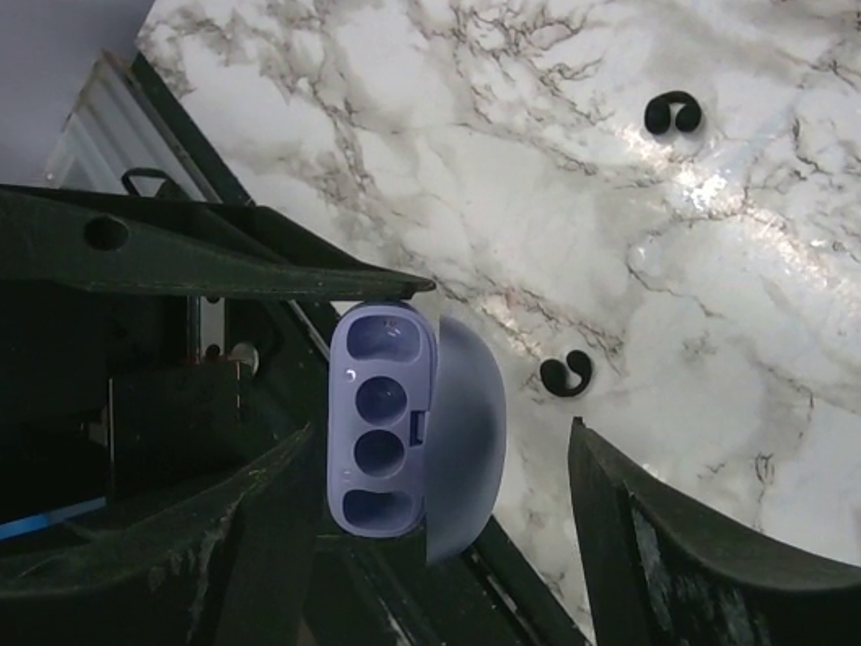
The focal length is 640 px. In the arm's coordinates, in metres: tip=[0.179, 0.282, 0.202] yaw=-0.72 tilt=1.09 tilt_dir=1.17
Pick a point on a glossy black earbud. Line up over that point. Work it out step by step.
Glossy black earbud: at (656, 113)
Spot straight below the gripper: (461, 440)
Gap right in the image ≈ 0.010 m
Gap up in the image ≈ 0.158 m
Image right, in the arm's axes = (cos(yaw), sin(yaw)) = (cos(-0.72), sin(-0.72)) = (0.752, -0.659)
Image up, in the arm's axes = (-sin(yaw), cos(yaw)) = (0.659, 0.752)
Move = gap right × image right + gap up × image up = 0.010 × (0.752, -0.659) + 0.158 × (0.659, 0.752) = (0.112, 0.112) m
Goal = tip + move = (0.179, 0.282) + (0.112, 0.112) = (0.291, 0.394) m
Distance to move = √(0.112² + 0.112²) = 0.158 m
Lined up before moving (within 0.02 m)? 0.158 ≥ 0.02, so no
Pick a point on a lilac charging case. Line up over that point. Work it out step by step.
Lilac charging case: at (419, 401)
Spot straight below the gripper: (461, 440)
Gap right in the image ≈ -0.013 m
Gap up in the image ≈ 0.011 m
Image right, in the arm's axes = (cos(yaw), sin(yaw)) = (cos(-0.72), sin(-0.72)) = (0.752, -0.659)
Image up, in the arm's axes = (-sin(yaw), cos(yaw)) = (0.659, 0.752)
Move = gap right × image right + gap up × image up = -0.013 × (0.752, -0.659) + 0.011 × (0.659, 0.752) = (-0.003, 0.017) m
Goal = tip + move = (0.179, 0.282) + (-0.003, 0.017) = (0.176, 0.299) m
Distance to move = √((-0.003)² + 0.017²) = 0.017 m
Lined up before moving (within 0.02 m)? 0.017 < 0.02, so yes
